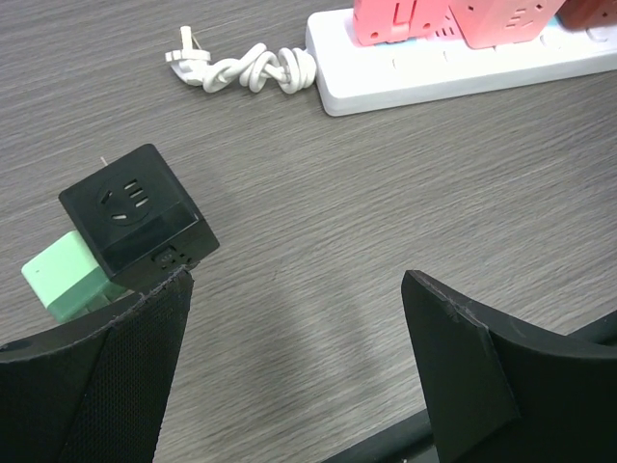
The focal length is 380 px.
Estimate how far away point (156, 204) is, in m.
0.205
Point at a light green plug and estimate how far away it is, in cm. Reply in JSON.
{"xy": [65, 277], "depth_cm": 22.1}
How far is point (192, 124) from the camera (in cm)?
28.7
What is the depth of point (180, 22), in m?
0.315
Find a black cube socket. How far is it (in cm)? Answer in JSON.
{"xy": [142, 227], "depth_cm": 20.1}
